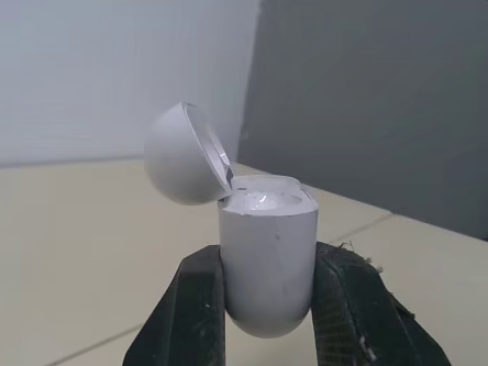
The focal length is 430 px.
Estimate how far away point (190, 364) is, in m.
0.061
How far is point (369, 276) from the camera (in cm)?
7.7
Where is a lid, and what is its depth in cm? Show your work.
Pixel: (186, 162)
Endpoints: (161, 117), (207, 202)
Span in the image = √((207 - 161)² + (202 - 117)²) = 97 px
Physical span ≈ 2.0 cm
Depth = focal length × physical span / span in the image = 430 × 2.0 / 97 = 8.9 cm
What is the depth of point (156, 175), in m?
0.090
